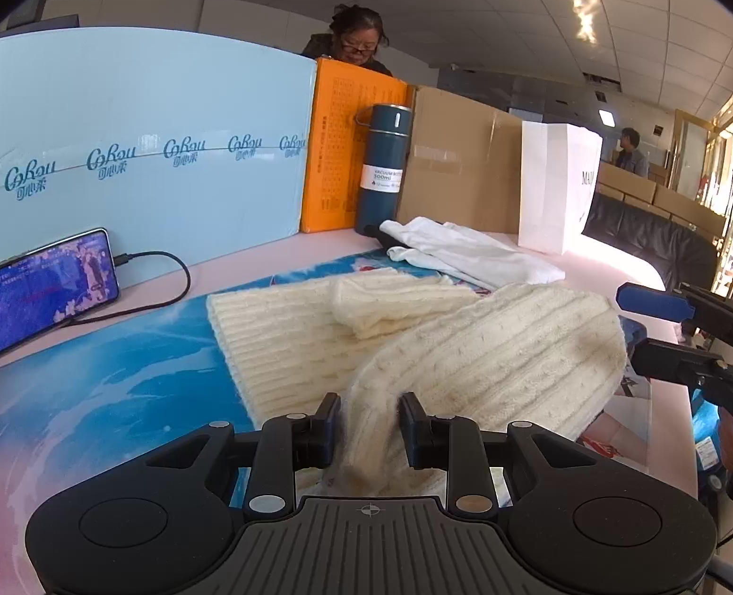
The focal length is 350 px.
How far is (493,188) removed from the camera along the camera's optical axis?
2.360 ft

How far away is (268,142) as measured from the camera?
422mm

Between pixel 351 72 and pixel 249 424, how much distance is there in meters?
0.53

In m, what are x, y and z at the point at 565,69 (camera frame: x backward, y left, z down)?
(-3.491, -2.682, -3.168)

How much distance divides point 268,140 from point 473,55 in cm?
528.8

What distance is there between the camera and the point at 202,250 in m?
0.39

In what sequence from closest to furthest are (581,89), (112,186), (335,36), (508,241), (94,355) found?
1. (94,355)
2. (112,186)
3. (508,241)
4. (335,36)
5. (581,89)

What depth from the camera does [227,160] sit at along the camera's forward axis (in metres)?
0.38

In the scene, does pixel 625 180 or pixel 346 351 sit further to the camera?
pixel 625 180

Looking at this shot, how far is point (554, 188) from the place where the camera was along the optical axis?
595 millimetres

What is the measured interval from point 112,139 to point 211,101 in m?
0.12

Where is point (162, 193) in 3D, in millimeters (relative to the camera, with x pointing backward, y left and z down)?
(-318, 215, -113)

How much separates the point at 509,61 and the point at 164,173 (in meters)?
5.41

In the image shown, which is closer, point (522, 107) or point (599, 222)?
point (599, 222)

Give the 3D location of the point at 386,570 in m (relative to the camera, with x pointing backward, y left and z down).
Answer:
(-0.042, -0.003, 0.041)

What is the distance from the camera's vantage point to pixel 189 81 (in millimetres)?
290

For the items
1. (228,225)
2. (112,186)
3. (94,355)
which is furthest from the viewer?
(228,225)

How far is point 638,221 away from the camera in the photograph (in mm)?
1464

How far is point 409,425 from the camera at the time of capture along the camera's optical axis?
0.362 ft

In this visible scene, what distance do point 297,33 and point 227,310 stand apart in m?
4.72

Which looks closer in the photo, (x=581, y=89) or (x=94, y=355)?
(x=94, y=355)

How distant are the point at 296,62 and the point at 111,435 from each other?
0.48 meters

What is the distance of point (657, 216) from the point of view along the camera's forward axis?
1.39 m
